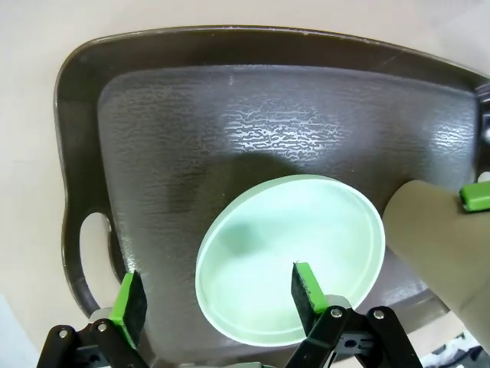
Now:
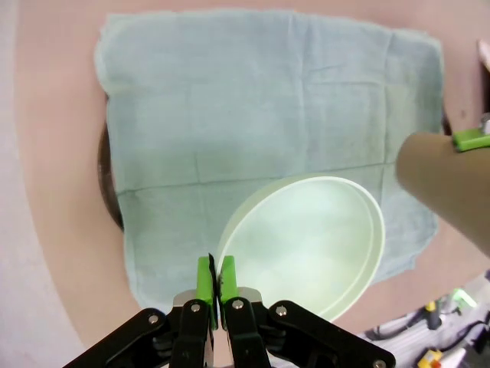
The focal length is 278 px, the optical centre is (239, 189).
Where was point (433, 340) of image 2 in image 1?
[434, 360]
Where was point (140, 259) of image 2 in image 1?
hidden
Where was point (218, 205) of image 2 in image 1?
hidden
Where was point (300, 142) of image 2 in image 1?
hidden
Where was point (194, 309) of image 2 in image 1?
on the gripper
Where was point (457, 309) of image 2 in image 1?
[462, 334]
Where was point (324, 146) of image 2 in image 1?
hidden
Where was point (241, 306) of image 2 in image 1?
on the gripper
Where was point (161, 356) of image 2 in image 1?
on the gripper
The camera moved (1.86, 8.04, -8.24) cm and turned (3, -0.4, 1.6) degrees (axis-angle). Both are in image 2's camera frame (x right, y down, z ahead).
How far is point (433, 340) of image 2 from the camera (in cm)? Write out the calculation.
Same point in image 1: (434, 360)
Lens distortion: too large to triangulate
Estimated depth ≈ 72.4 cm
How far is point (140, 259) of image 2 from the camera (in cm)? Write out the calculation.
Same point in image 1: hidden, so can't triangulate
Estimated depth ≈ 27.3 cm
